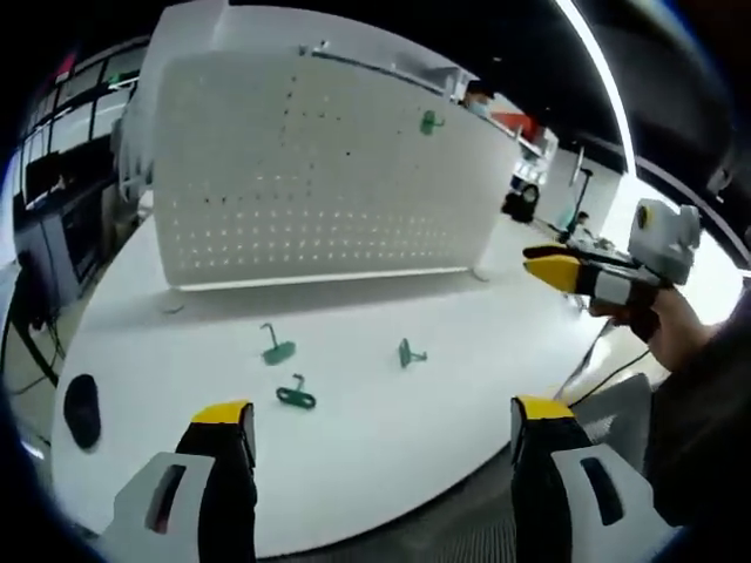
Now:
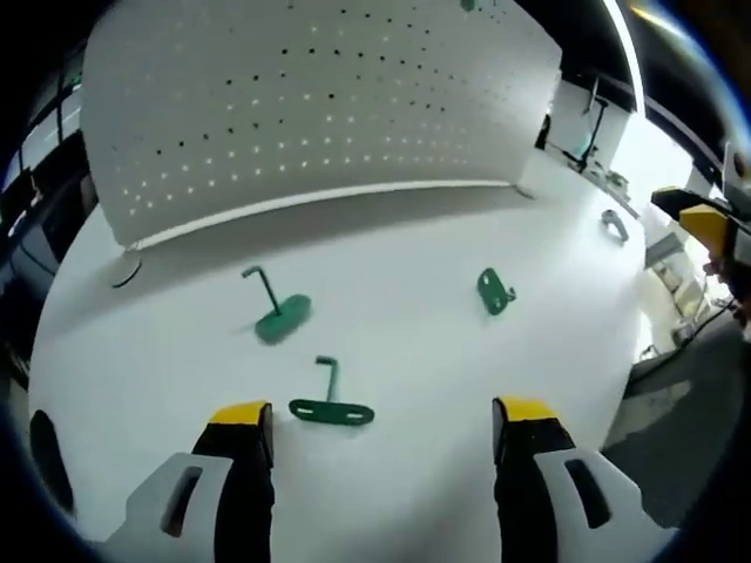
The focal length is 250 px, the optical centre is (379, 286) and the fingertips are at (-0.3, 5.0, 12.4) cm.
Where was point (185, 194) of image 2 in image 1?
[222, 264]
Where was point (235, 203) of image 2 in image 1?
[254, 276]
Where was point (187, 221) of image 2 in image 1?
[220, 281]
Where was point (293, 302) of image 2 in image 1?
[285, 345]
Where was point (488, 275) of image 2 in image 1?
[404, 342]
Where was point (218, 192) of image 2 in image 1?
[244, 268]
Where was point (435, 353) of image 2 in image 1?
[360, 383]
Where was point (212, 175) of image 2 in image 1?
[241, 255]
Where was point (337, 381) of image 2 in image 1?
[302, 387]
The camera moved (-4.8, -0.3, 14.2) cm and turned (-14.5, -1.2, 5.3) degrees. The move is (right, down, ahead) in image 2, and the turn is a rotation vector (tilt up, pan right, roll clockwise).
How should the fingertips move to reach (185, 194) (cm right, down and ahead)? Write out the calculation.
Match in image 1: (222, 264)
Lens distortion: too large to triangulate
Depth ~ 18.7 cm
Right of the camera ~ -20.0 cm
Down from the camera ~ -9.6 cm
Offset = (right, down, depth) - fingertips = (-20.0, -9.6, 18.7) - (-0.3, 5.0, 12.4) = (-19.7, -14.6, 6.3) cm
Is that point where the fingertips would close? no
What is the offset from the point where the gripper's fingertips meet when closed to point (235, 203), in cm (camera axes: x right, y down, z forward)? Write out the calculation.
Match in image 1: (254, 276)
Lens distortion: too large to triangulate
Depth ~ 23.0 cm
Right of the camera ~ -15.8 cm
Down from the camera ~ -9.1 cm
Offset = (right, down, depth) - fingertips = (-15.8, -9.1, 23.0) - (-0.3, 5.0, 12.4) = (-15.5, -14.1, 10.6) cm
Is that point where the fingertips would close? no
